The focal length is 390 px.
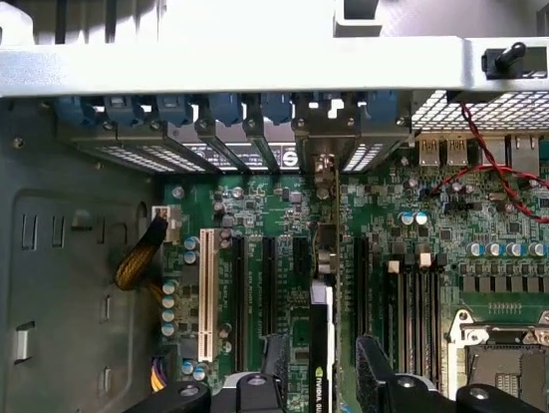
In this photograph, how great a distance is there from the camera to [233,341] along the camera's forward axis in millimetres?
266

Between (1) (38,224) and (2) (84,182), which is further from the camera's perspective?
(2) (84,182)

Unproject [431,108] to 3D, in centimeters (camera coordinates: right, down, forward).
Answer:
(7.7, -4.8, 18.8)

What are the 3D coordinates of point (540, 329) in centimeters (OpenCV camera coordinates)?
(17.3, 8.0, 24.7)

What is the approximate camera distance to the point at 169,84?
12.3 cm

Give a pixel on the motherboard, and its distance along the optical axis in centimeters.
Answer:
(450,215), 26.0 centimeters

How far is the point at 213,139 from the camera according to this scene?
6.77 inches

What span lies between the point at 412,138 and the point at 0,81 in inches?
8.12

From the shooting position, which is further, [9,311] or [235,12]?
[235,12]

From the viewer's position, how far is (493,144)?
23.3cm

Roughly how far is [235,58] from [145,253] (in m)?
0.12

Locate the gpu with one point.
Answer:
(320,341)

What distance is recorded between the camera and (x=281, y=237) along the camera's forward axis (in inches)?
10.65

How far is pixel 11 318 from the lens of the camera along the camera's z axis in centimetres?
14.8

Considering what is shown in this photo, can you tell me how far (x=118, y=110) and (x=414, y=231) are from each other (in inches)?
7.78

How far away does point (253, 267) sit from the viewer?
0.887 feet

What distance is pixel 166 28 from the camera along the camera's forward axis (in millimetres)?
301

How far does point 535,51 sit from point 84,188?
195 mm

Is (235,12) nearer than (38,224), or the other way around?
(38,224)
